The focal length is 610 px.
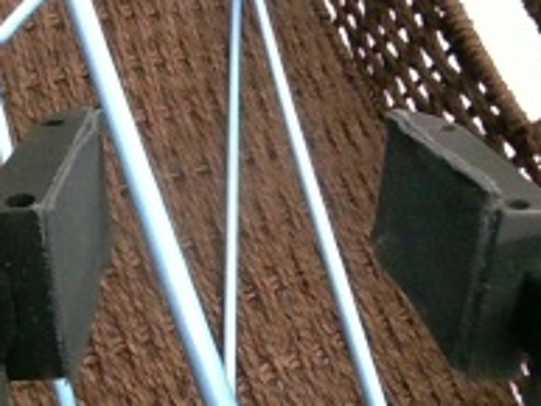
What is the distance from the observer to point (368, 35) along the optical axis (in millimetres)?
276

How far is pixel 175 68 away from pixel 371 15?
8.8 centimetres

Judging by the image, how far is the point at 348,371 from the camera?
0.227 m

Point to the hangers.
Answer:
(158, 242)

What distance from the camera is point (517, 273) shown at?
8.7 centimetres

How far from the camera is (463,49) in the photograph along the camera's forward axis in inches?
9.13

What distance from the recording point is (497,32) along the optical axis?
34.6 cm

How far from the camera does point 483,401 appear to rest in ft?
0.791

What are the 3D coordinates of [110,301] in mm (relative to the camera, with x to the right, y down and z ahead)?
(-56, 34, 207)

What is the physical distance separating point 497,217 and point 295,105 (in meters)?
0.192

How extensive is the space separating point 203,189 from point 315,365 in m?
0.079

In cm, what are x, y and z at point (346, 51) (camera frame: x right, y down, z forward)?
(3.4, -7.0, 29.0)

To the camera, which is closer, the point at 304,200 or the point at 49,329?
the point at 49,329

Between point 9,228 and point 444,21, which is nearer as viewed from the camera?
point 9,228

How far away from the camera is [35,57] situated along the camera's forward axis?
23.5cm

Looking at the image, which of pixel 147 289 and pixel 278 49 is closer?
pixel 147 289

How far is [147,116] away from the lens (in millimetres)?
242

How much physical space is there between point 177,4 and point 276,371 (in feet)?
0.539
